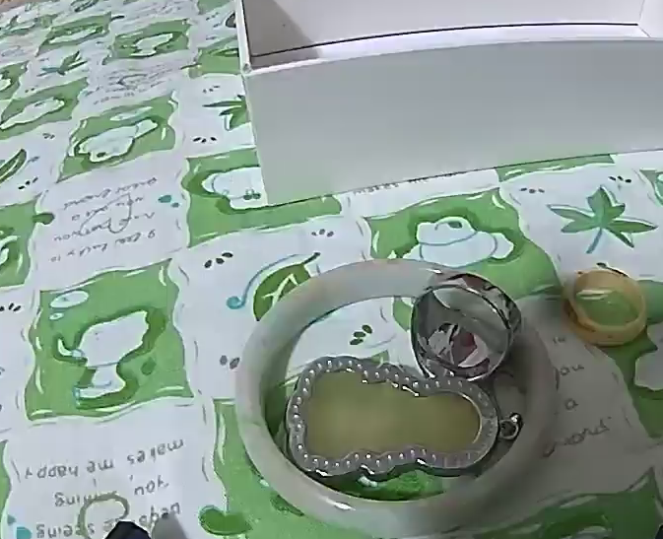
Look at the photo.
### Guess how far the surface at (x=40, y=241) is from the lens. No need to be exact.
177 mm

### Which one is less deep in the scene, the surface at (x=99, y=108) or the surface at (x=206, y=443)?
the surface at (x=206, y=443)

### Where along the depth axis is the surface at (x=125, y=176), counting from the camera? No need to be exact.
195 mm

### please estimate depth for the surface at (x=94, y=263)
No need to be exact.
167 mm

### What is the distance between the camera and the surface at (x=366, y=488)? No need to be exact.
114 mm

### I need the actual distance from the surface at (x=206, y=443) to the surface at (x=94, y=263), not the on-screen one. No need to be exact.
71 mm

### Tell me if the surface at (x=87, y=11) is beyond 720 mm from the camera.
no

